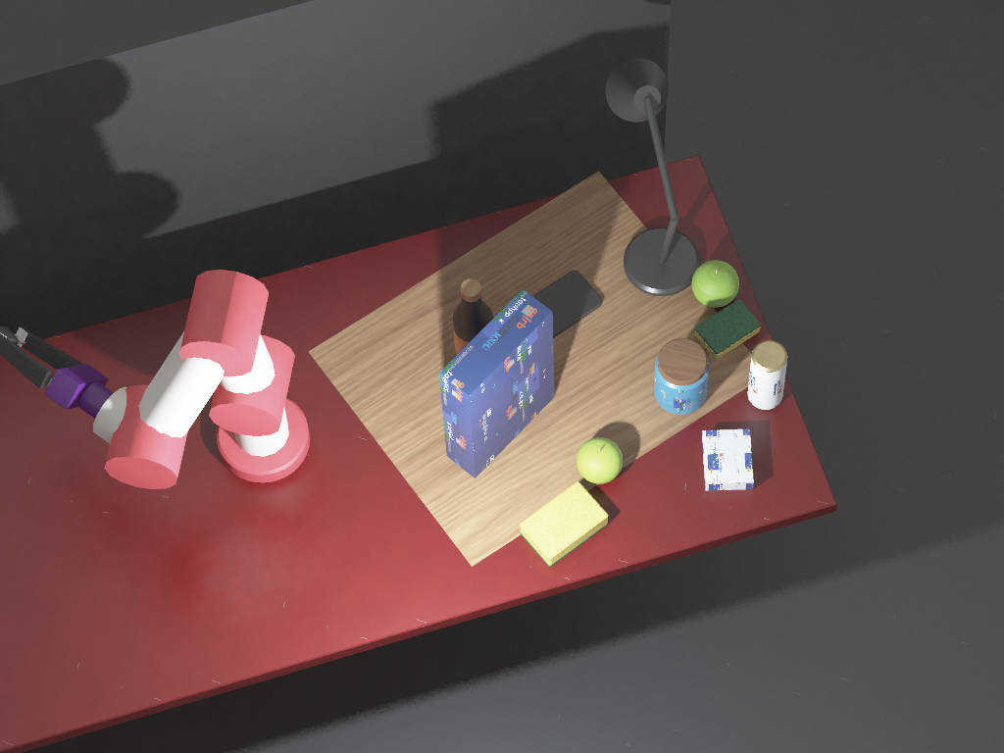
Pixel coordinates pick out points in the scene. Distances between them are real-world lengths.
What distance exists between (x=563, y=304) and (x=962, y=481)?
917 mm

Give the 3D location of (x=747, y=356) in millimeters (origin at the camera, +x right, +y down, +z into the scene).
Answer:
(374, -31, 4762)

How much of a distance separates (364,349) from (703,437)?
1.771 ft

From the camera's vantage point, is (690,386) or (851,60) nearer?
(690,386)

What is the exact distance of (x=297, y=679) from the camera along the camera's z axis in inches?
204.62

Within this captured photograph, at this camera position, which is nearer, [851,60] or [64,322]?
[64,322]

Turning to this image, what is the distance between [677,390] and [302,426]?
564 millimetres

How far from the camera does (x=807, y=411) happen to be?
539.8 cm

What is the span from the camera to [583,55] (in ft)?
16.141

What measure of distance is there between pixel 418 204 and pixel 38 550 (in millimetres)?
932

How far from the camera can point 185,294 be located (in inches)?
204.52

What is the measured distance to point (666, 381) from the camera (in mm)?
4644

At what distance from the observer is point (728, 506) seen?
465.1 centimetres

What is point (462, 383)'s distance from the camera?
14.572 feet

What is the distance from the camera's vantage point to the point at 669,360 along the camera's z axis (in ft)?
15.226

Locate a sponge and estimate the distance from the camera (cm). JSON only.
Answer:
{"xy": [727, 328], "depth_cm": 475.6}

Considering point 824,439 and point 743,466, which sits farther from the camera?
point 824,439

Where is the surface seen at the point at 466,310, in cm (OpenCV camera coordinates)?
(-5.3, -9.7, 459.9)

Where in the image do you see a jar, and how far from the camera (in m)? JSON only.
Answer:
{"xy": [681, 376], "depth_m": 4.628}
